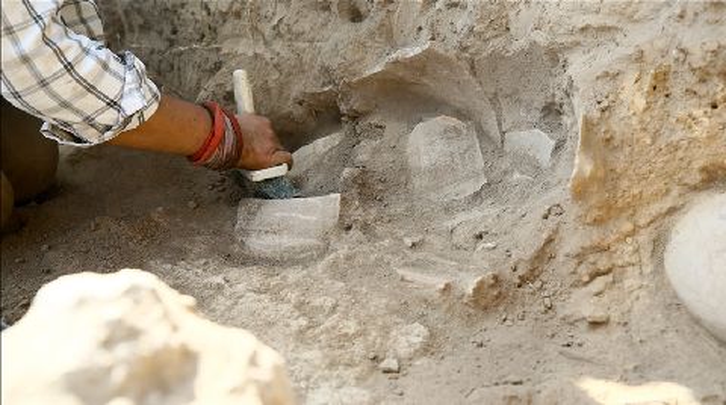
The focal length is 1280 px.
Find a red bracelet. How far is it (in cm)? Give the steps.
Location: (212, 135)
Edge pixels: (200, 163), (220, 106)
Size in the image = √((220 − 200)² + (163 − 106)²) = 60 px
True size ≈ 7.2 cm
Distance = focal length × true size ÷ size in the image = 1280 × 7.2 ÷ 60 = 153.6 cm
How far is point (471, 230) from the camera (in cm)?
138.3
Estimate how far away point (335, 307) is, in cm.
133.2
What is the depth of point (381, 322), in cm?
131.0
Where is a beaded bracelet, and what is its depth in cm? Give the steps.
Location: (220, 141)
Edge pixels: (215, 170), (224, 109)
Size in the image = √((224 − 215)² + (170 − 109)²) = 62 px
True size ≈ 7.2 cm
Distance = focal length × true size ÷ size in the image = 1280 × 7.2 ÷ 62 = 148.6 cm
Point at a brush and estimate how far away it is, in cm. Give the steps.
Location: (263, 177)
Edge pixels: (235, 71), (274, 198)
Size in the image = √((274 − 235)² + (198 − 71)²) = 133 px
True size ≈ 16.1 cm
Distance = focal length × true size ÷ size in the image = 1280 × 16.1 ÷ 133 = 154.9 cm
